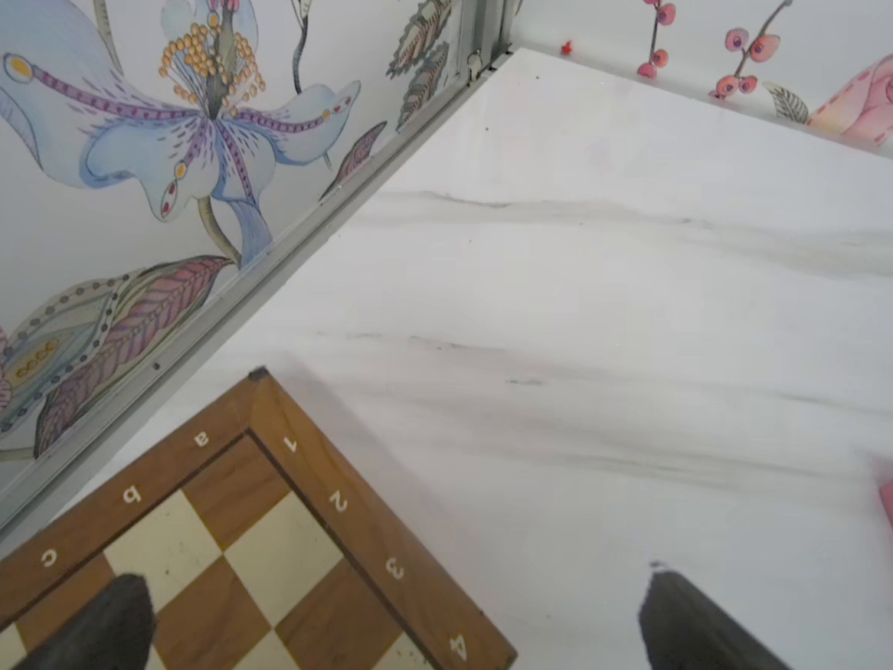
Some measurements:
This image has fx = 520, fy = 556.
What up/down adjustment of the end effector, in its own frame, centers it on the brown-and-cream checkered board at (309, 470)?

29mm down

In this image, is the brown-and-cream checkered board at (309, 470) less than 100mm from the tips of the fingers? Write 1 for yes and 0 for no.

1

